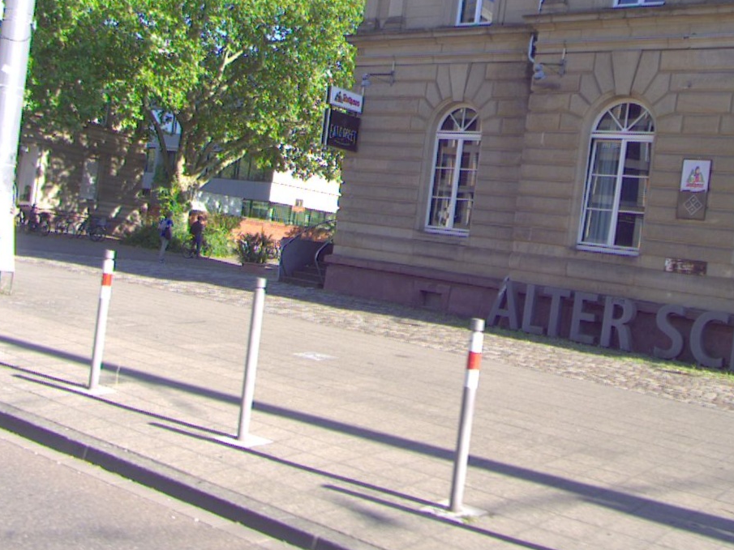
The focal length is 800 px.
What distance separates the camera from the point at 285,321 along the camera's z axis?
13176mm

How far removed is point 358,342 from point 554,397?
3.57 metres

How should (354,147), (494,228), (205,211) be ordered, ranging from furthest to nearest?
1. (205,211)
2. (354,147)
3. (494,228)

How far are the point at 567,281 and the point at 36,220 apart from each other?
28.0 metres

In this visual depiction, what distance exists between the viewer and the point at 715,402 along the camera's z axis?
925 cm

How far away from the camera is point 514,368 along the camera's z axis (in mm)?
10438

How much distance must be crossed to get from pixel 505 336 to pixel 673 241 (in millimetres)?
3357

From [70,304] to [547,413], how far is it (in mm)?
7801

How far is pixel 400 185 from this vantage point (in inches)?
710

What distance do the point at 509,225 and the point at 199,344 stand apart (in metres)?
7.98

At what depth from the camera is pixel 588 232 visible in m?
15.2

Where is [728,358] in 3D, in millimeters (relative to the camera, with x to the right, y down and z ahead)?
(5921, 1328, 12427)

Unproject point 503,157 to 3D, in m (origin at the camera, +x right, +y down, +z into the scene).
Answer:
(2.81, -2.33, 16.18)

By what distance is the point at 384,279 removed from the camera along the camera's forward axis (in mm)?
18162

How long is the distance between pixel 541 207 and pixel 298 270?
7.76 meters

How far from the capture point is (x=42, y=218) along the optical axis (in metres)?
36.1

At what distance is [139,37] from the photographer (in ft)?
106

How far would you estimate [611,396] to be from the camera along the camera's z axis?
8.88m

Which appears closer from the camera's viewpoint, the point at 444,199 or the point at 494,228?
the point at 494,228

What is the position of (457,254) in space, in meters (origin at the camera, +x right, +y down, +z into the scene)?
(1.92, -0.41, 16.86)

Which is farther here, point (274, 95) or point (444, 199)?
point (274, 95)

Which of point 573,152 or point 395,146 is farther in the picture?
point 395,146

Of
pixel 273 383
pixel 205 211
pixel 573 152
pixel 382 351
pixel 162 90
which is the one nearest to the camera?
pixel 273 383
